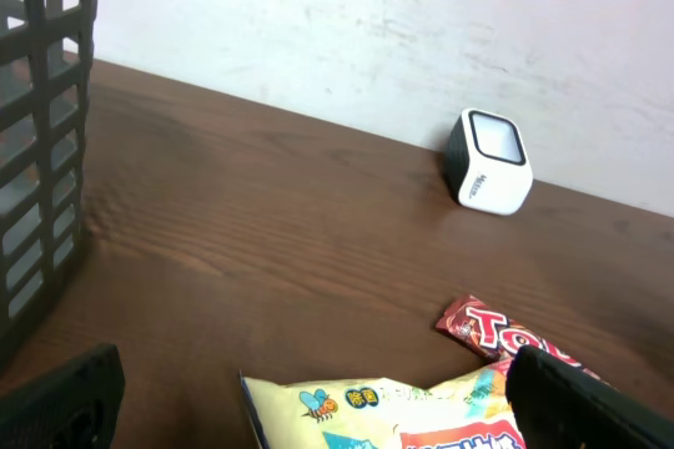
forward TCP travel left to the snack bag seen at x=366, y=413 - 0.071 m.
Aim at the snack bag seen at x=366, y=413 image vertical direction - Down.
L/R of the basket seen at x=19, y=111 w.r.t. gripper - Left.
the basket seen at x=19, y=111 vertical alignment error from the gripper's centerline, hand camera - 0.045 m up.
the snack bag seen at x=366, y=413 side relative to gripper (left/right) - Right.
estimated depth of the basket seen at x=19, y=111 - 0.146 m.
